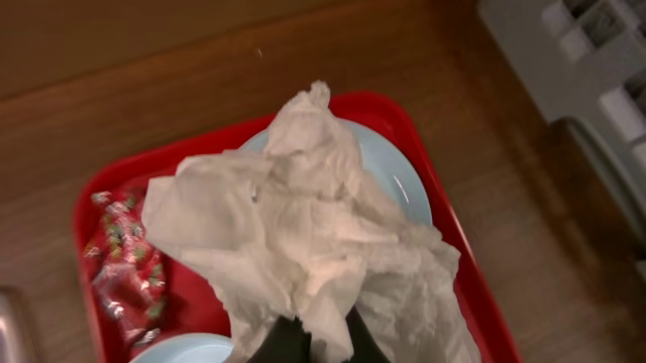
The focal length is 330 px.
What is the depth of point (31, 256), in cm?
26.0
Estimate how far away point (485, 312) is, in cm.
27.2
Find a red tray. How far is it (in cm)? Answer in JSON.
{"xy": [196, 314], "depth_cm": 25.8}
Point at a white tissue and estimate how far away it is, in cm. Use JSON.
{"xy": [281, 222], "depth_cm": 8.8}
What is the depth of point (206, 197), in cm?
9.7
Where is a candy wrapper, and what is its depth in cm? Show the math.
Position in the image: (124, 265)
Edges: (105, 192), (144, 334)
Size in the image = sqrt((144 - 105)^2 + (334 - 192)^2) = 147 px
Actual size: about 11.7 cm
Distance = focal length * actual size / size in the image = 330 * 11.7 / 147 = 26.3 cm
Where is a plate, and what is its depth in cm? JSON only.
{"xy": [385, 160], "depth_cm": 30.1}
